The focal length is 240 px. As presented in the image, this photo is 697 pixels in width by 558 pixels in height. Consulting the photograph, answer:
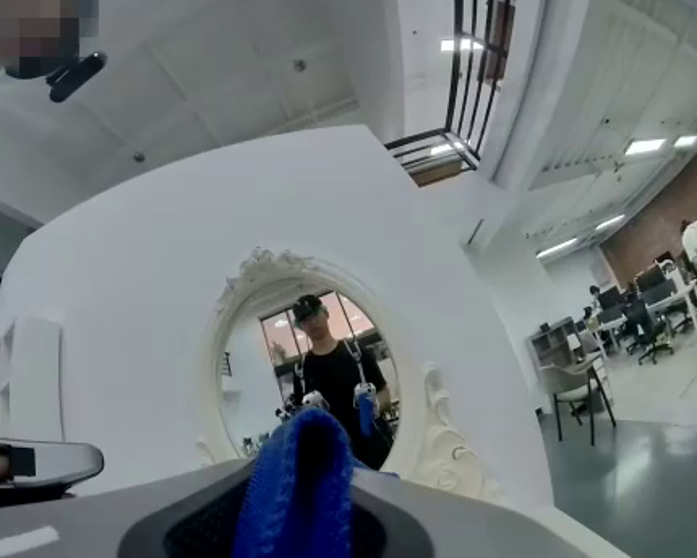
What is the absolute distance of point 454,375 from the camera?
0.516 m

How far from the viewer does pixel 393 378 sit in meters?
0.543

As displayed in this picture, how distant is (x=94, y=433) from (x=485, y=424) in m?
1.272

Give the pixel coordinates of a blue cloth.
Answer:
(286, 549)

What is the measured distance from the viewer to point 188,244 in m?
0.766

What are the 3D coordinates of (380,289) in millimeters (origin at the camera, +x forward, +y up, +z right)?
(617, -25, 77)

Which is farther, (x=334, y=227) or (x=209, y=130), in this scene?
(x=209, y=130)

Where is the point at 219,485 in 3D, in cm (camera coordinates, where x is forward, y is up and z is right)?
(5.6, -7.0, -4.1)

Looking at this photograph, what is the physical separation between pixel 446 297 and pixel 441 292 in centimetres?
1.6

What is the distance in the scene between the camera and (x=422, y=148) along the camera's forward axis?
3278mm

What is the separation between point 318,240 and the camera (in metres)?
0.703

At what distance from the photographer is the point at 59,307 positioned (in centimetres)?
76.2

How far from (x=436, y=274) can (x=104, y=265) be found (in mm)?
1358

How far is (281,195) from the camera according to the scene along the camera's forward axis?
803 millimetres

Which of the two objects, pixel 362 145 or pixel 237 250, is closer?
pixel 237 250

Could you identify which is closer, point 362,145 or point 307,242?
point 307,242

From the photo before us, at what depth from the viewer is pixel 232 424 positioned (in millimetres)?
532

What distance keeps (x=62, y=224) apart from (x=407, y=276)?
2.347 meters
